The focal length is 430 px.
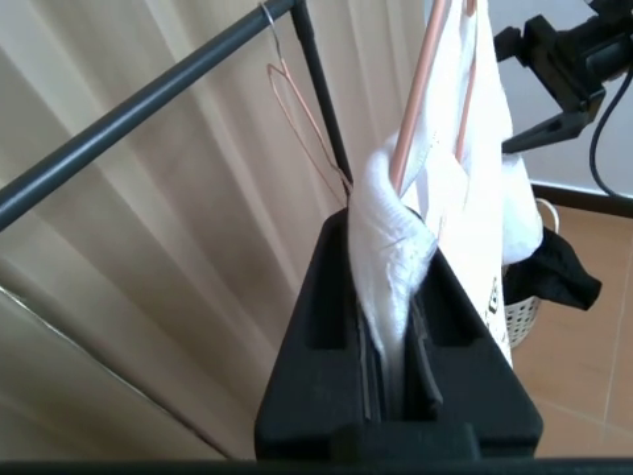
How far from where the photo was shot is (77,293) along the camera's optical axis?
62.9cm

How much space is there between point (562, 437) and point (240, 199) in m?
1.02

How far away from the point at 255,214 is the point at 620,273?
4.019 feet

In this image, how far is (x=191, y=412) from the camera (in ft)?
2.87

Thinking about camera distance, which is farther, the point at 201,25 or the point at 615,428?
the point at 615,428

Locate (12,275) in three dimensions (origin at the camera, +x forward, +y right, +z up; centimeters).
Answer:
(55.3, -38.0, -4.7)

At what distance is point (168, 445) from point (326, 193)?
641 mm

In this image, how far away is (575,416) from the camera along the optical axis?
3.619 feet

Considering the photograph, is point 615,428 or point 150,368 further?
point 615,428

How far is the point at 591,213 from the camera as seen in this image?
154.5cm

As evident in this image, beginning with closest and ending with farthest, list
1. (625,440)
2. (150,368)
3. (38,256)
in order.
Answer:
(38,256) < (150,368) < (625,440)

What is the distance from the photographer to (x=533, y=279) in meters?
1.05

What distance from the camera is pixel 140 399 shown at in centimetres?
76.6

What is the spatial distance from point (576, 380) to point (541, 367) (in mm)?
96

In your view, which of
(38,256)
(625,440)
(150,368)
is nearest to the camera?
(38,256)

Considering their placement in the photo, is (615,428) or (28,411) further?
(615,428)

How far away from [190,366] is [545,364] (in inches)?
39.43

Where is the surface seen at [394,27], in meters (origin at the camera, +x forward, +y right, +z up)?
(1.099, 0.206, 0.548)

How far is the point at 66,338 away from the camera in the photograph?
2.075 ft

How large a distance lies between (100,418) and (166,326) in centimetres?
17.6

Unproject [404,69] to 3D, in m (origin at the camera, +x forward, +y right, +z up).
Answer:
(1.199, 0.250, 0.478)

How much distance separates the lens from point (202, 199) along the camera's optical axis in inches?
30.13

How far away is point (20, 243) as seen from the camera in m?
0.55
